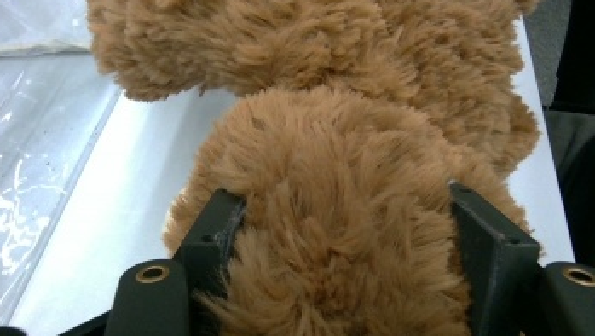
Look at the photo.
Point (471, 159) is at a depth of 10 cm.
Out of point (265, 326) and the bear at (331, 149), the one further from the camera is the bear at (331, 149).
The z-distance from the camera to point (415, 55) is 12 cm.
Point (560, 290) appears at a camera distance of 6 cm.
